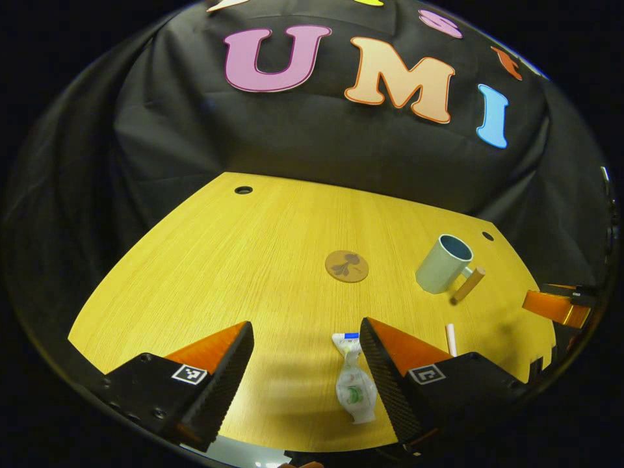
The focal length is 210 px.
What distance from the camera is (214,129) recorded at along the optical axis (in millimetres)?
548

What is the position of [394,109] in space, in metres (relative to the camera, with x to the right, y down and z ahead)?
(0.247, -0.421, 0.478)

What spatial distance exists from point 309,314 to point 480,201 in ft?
2.64

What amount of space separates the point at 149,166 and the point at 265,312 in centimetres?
71.2

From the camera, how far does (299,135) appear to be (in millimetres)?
568

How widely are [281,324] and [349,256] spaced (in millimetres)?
194

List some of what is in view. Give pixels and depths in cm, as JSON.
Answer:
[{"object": "blue cap", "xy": [351, 335], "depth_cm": 23.7}]

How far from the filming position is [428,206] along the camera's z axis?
674 millimetres

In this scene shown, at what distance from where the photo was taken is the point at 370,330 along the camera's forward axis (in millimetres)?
123

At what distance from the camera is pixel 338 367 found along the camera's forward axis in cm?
20.8

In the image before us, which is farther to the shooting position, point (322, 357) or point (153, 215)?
point (153, 215)

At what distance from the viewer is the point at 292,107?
0.50m

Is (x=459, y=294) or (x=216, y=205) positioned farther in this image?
(x=216, y=205)

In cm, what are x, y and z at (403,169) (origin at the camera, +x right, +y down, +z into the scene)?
(30.1, -24.4, 61.0)

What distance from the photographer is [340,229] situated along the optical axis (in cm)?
47.1

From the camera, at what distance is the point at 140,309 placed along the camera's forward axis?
0.711 feet

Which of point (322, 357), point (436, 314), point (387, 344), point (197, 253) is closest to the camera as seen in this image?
point (387, 344)

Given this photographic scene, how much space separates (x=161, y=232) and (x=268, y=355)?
0.36 meters
